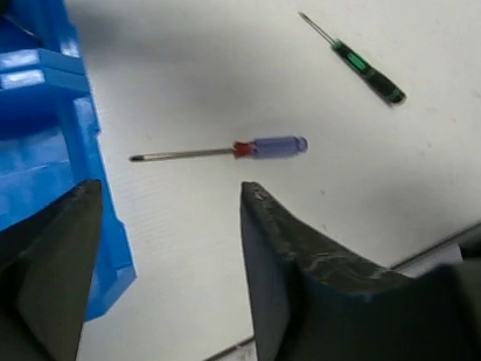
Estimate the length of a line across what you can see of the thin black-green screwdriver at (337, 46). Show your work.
Physical span ≈ 14.7 cm
Edge pixels: (299, 12), (401, 103)
Span in pixels = √((401 − 299)² + (103 − 12)²) = 137 px
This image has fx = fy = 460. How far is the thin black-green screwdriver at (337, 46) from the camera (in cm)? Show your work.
Distance = focal length × physical span / span in pixels = 460 × 14.7 / 137 = 49.4 cm
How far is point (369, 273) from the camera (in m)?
0.074
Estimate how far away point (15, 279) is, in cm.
7.6
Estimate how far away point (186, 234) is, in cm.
40.8
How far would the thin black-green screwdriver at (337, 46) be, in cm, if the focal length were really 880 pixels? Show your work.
Distance = focal length × physical span / span in pixels = 880 × 14.7 / 137 = 94.4 cm
